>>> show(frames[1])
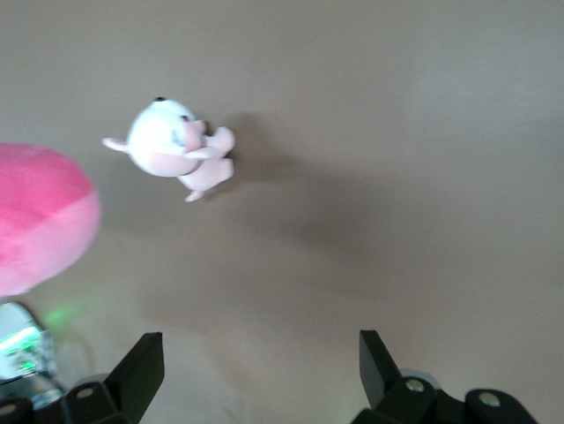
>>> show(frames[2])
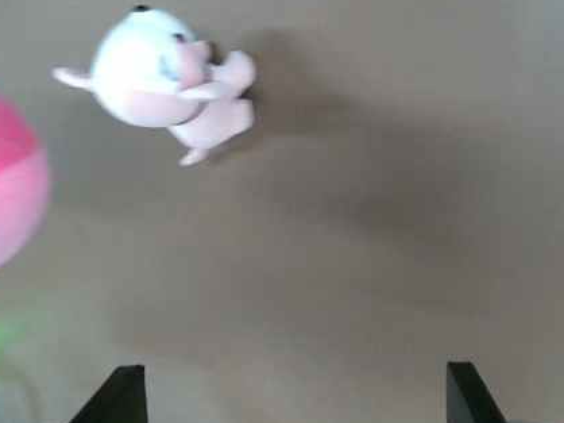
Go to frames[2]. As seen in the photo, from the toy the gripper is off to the right.
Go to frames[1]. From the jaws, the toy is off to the left as seen in the photo.
